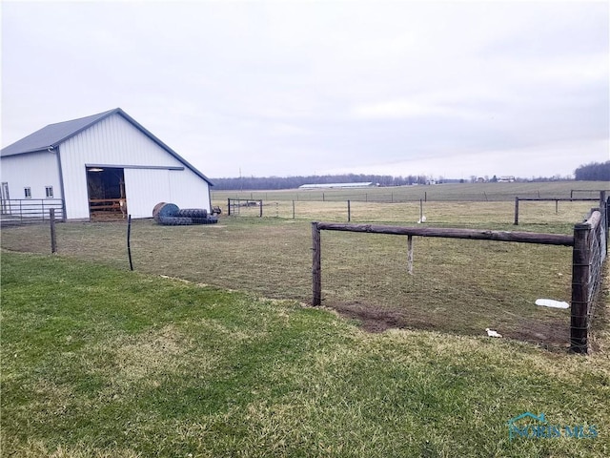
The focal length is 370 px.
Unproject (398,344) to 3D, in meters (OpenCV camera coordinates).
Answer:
(0.97, 1.19, 3.86)

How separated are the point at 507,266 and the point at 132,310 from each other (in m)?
7.29

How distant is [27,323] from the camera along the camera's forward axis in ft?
14.8

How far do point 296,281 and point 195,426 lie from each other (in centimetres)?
430

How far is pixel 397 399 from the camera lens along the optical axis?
2885 millimetres

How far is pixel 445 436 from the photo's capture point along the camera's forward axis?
246cm

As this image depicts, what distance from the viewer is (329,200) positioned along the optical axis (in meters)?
54.7

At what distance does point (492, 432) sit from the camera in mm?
2484

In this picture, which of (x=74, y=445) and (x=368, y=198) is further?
(x=368, y=198)

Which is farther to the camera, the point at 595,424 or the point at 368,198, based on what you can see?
the point at 368,198

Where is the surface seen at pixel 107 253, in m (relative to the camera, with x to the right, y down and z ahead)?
(-5.24, 0.64, 9.94)

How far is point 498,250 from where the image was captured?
999cm

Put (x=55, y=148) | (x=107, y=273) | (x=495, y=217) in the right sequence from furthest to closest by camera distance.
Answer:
(x=495, y=217) > (x=55, y=148) > (x=107, y=273)

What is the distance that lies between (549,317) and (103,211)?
79.0 feet

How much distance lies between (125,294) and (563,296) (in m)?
6.76

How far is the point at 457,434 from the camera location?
248 centimetres

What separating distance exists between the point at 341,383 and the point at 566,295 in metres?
4.69

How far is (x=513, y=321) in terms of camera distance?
187 inches

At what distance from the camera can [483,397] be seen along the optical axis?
9.44 feet

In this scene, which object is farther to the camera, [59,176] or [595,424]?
[59,176]

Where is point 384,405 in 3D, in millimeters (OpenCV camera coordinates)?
(594, 1321, 2801)

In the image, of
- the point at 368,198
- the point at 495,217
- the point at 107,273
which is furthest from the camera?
the point at 368,198

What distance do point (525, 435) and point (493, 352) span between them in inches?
47.9
